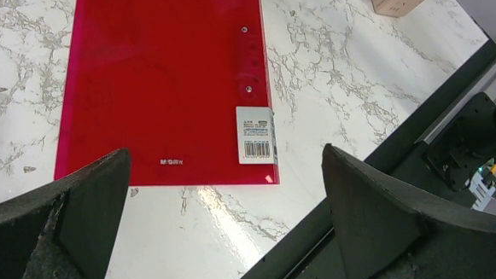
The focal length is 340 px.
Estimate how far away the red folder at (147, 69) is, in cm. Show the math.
Physical size ~ 24.0 cm
Endpoints: (68, 60), (269, 84)
Size in the image = sqrt((269 - 68)**2 + (84 - 60)**2) = 202 px
Distance = focal length * physical size / size in the image = 340 * 24.0 / 202 = 40.4 cm
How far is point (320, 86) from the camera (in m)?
0.469
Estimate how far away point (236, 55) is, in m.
0.436
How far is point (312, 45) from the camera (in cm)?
49.0
